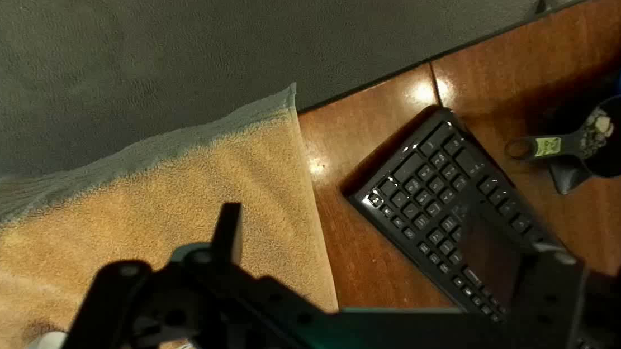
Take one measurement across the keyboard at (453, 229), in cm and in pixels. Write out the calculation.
True size ≈ 13.6 cm
Edges: (417, 266), (507, 177)
Size in the image = √((507 - 417)² + (266 - 177)²) = 127 px
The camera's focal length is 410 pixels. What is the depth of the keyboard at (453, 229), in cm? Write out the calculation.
Distance = focal length · true size / size in the image = 410 · 13.6 / 127 = 43.9 cm
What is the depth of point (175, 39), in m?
1.075
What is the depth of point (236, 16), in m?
1.074
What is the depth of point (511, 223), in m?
0.456
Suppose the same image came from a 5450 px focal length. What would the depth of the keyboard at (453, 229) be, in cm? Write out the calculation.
Distance = focal length · true size / size in the image = 5450 · 13.6 / 127 = 583.6 cm
